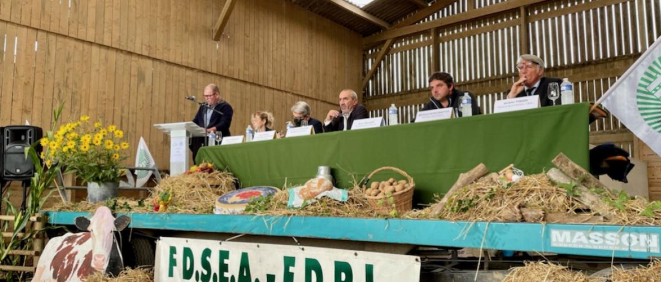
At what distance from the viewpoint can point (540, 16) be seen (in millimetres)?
10094

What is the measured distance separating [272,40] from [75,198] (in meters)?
5.00

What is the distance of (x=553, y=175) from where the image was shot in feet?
7.06

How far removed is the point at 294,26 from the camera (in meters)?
10.6

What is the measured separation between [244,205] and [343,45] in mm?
9214

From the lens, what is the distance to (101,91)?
7.22m

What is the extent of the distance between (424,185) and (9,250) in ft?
11.9

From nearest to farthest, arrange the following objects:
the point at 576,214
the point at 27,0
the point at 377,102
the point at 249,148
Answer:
1. the point at 576,214
2. the point at 249,148
3. the point at 27,0
4. the point at 377,102

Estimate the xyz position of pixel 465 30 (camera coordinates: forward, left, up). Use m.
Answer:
(11.13, -2.98, 2.45)

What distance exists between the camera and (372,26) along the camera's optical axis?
12.2m

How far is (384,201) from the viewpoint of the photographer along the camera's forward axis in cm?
263

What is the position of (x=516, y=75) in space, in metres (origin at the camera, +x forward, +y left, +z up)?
(10.22, -3.78, 1.34)

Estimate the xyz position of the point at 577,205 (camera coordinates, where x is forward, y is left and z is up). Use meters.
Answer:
(1.99, -0.98, -0.25)

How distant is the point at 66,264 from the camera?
369cm

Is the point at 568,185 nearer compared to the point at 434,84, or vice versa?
the point at 568,185

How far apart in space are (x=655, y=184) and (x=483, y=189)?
6658 mm

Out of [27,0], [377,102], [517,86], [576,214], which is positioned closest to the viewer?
[576,214]

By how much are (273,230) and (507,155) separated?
52.8 inches

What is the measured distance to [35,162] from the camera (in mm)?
4535

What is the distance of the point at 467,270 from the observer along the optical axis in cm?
245

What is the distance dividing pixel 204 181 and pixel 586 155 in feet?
8.78

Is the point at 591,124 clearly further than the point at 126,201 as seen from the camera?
Yes

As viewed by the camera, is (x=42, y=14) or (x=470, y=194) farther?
(x=42, y=14)
